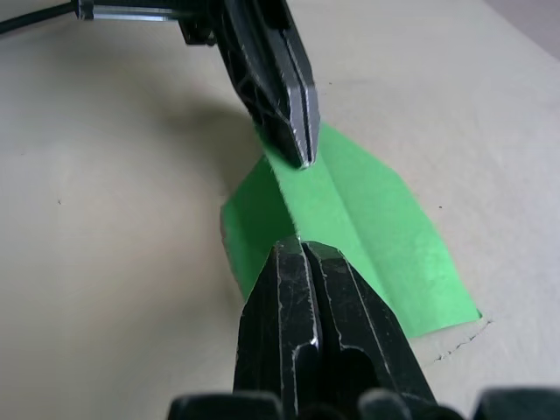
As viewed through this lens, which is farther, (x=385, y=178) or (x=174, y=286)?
(x=385, y=178)

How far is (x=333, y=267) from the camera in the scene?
0.076 meters

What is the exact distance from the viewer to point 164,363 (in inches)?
4.30

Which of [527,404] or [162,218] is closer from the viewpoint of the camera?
[527,404]

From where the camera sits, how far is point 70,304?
4.59 inches

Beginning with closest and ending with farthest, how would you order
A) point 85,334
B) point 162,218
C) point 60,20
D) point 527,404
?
point 527,404, point 85,334, point 162,218, point 60,20

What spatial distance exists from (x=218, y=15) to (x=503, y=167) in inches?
6.21

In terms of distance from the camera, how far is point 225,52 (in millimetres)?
139

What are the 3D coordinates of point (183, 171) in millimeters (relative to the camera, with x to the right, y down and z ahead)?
(-43, -15, 152)

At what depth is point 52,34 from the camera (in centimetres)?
18.5

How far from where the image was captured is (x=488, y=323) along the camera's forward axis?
5.14 inches

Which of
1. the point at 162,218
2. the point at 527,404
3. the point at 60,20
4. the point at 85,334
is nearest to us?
the point at 527,404

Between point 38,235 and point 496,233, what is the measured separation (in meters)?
0.191

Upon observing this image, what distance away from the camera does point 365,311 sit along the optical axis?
6.6 cm

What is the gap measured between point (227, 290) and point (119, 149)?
8.2 centimetres

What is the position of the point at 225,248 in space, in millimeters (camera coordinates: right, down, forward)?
(-22, 16, 135)

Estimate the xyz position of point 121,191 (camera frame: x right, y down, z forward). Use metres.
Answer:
(-0.066, -0.007, 0.143)

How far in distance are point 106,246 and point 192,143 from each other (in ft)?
0.197

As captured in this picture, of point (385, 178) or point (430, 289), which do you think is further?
point (385, 178)

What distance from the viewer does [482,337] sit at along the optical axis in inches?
5.01

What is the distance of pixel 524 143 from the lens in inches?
7.43

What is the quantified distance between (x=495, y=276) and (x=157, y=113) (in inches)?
6.64

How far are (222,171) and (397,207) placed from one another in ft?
0.264
